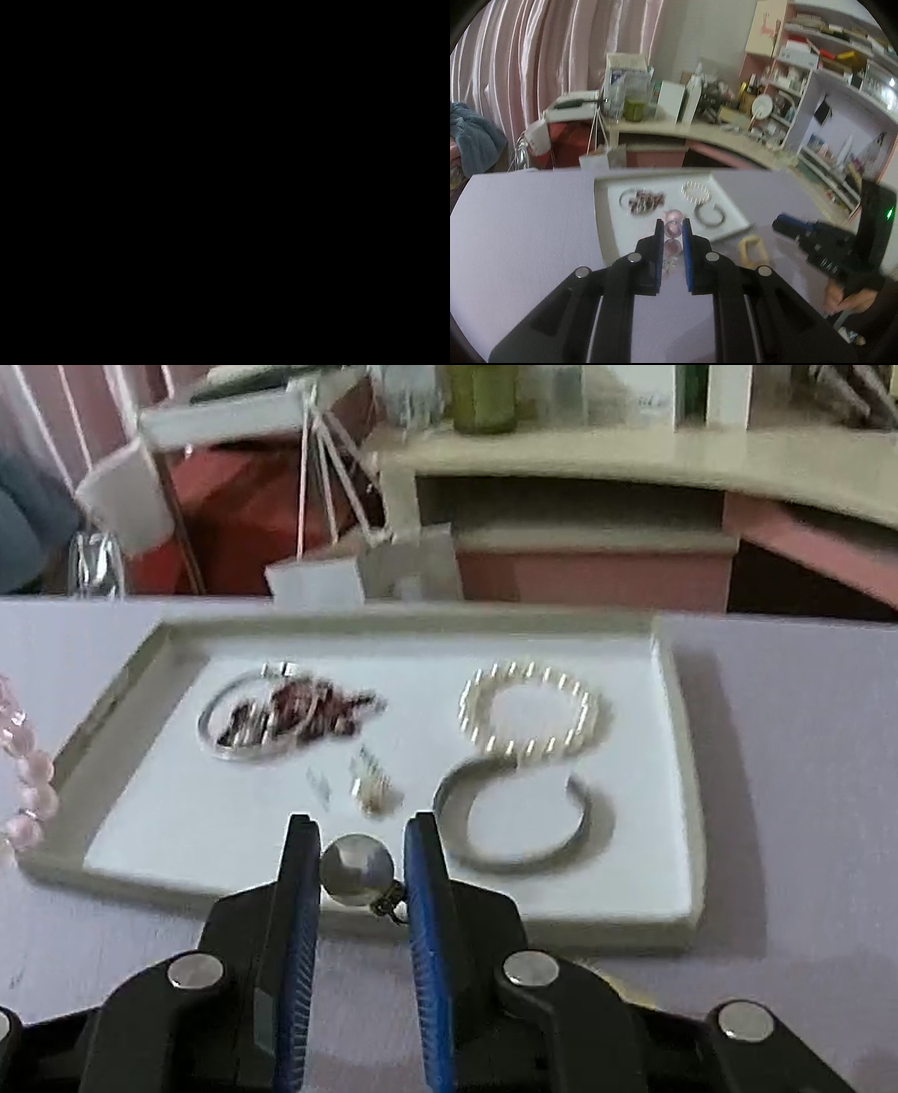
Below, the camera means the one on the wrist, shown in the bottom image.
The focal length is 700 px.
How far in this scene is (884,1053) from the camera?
0.645 feet

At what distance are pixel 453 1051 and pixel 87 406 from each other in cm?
125.3

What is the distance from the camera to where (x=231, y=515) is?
75.0 centimetres

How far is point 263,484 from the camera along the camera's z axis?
80.9 cm

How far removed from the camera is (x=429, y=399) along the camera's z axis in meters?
0.696

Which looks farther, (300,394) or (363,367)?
(363,367)

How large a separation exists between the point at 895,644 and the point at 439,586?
485mm

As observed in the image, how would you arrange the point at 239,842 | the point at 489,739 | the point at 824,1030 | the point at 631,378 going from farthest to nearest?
the point at 631,378 > the point at 489,739 > the point at 239,842 > the point at 824,1030

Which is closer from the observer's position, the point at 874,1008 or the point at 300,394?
the point at 874,1008

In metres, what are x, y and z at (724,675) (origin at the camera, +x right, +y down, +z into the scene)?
(0.151, -0.026, 0.361)

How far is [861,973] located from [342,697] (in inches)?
11.31

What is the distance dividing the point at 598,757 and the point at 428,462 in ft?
1.487

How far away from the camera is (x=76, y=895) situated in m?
0.285

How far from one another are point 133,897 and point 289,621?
7.50 inches

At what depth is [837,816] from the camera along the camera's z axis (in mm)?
280

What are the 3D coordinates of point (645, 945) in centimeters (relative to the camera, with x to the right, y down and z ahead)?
(7.2, 7.8, 23.8)

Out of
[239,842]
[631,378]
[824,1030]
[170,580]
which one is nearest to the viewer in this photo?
[824,1030]

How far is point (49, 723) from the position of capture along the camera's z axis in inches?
15.17

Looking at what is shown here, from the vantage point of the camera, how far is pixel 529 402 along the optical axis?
2.322 feet

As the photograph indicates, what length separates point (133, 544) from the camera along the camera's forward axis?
694mm

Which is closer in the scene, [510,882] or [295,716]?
[510,882]

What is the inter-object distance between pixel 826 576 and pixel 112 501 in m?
0.776

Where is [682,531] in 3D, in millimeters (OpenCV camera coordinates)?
(256, -206, 705)
